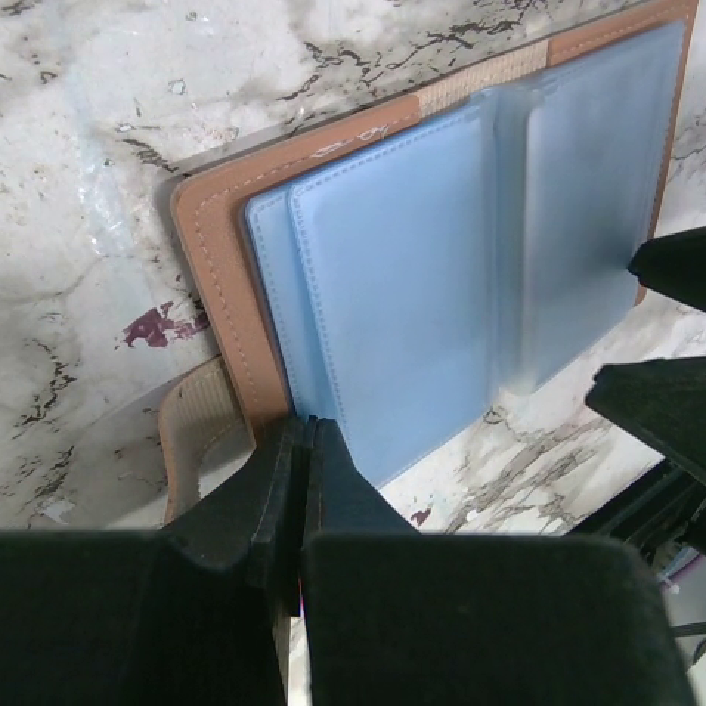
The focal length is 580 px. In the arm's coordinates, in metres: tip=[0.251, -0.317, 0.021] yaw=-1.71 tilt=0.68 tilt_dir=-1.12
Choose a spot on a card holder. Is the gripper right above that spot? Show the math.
Card holder: at (440, 266)
Spot straight below the gripper: (292, 418)
Gap right in the image: about 0.038 m
Gap up in the image: about 0.038 m
Image right, in the arm's axes = (cos(yaw), sin(yaw)) = (cos(-1.71), sin(-1.71)) = (-0.139, -0.990)
Image up, in the arm's axes = (-sin(yaw), cos(yaw)) = (0.990, -0.139)
Move = gap right * image right + gap up * image up = 0.038 * (-0.139, -0.990) + 0.038 * (0.990, -0.139) = (0.032, -0.043) m
New position = tip + move = (0.251, -0.317) + (0.032, -0.043) = (0.283, -0.360) m
Distance to move = sqrt(0.032^2 + (-0.043)^2) = 0.054 m
Lined up (within 0.02 m)? 0.054 >= 0.02, so no
